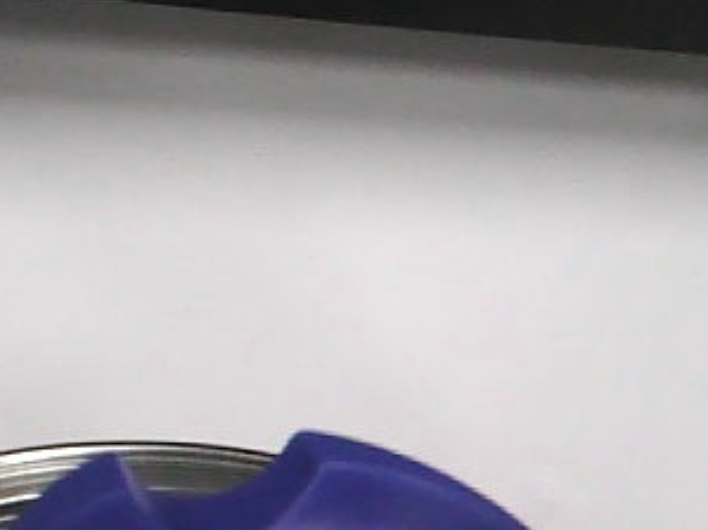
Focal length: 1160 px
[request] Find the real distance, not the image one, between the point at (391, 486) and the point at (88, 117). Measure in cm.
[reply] 24 centimetres
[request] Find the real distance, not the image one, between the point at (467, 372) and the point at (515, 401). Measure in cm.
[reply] 3 centimetres
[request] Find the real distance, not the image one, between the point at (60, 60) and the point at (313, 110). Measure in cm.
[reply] 8 centimetres
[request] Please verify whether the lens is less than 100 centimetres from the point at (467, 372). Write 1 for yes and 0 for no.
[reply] 1
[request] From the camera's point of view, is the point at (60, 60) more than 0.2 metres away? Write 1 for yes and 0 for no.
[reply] 1
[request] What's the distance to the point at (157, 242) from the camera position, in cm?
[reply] 37 centimetres
